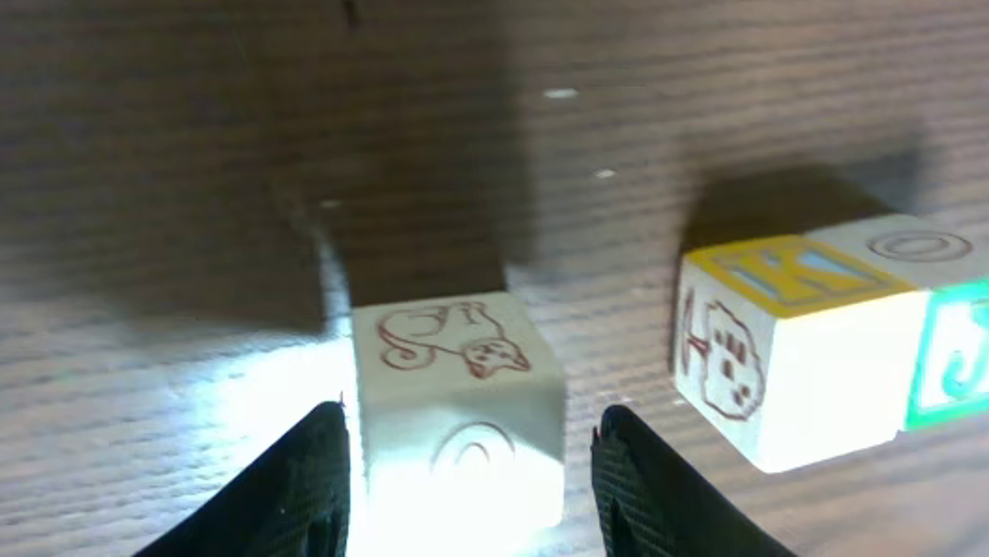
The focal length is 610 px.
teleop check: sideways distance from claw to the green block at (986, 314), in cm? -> right: 9.0 centimetres
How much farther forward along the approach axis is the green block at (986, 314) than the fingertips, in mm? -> 16 millimetres
